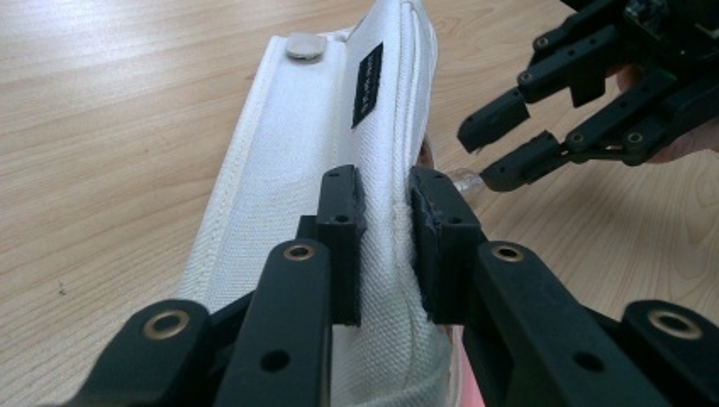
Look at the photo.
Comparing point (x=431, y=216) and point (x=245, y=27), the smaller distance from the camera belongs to point (x=431, y=216).
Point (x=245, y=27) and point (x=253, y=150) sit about 13.2 centimetres from each other.
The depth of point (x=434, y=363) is 8.8 centimetres.
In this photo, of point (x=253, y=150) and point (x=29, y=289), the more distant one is point (x=253, y=150).
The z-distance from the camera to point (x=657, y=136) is 15.4 centimetres.
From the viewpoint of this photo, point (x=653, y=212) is 27.8 centimetres away.
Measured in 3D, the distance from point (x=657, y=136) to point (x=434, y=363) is 14.2 centimetres.
